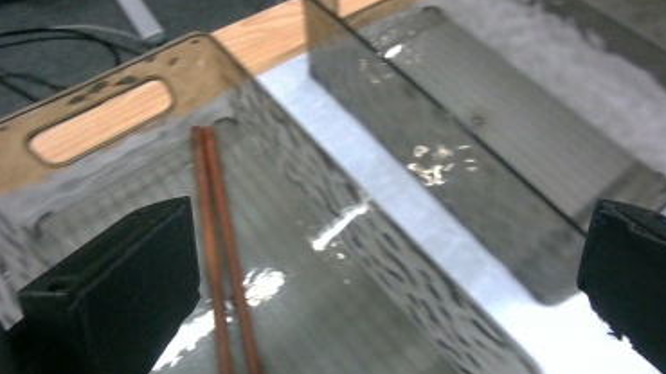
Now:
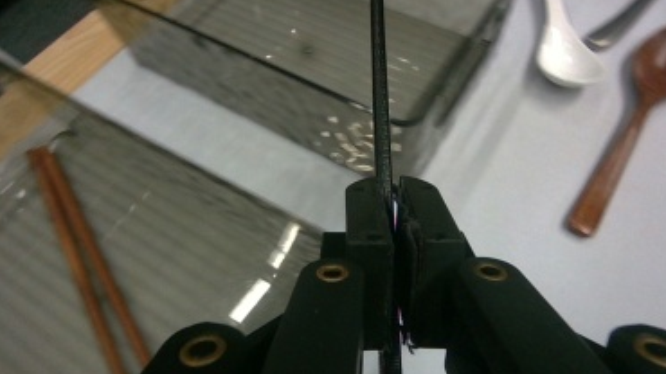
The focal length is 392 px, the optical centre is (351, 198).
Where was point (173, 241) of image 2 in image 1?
[306, 268]
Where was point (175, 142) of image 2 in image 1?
hidden
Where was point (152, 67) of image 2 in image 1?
[323, 83]
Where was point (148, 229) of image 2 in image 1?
[284, 245]
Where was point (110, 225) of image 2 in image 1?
[249, 227]
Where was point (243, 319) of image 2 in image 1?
out of view
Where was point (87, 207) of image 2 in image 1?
[231, 200]
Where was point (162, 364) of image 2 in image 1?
on the gripper
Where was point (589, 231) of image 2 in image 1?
out of view
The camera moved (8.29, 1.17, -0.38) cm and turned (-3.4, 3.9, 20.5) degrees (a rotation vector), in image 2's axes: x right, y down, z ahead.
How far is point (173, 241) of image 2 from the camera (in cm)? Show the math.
Same point in image 1: (306, 268)
Lens distortion: small
Corrected for the turn = (306, 268) rotated by (3.4, -3.9, -20.5) degrees = (303, 261)
Shift in x = 303 - 173 = 130 px
Pixels from centre = 303 - 351 = -48 px
Depth = (focal length * move right - pixels from centre * move ahead) / shift = (392 * 8.29 - (-48) * (-0.38)) / 130 = (3249.68 - 18.24) / 130 = 3231.44 / 130 = 24.9 cm
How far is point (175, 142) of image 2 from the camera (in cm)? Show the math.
Same point in image 1: hidden, so can't triangulate
Depth ≈ 28.3 cm
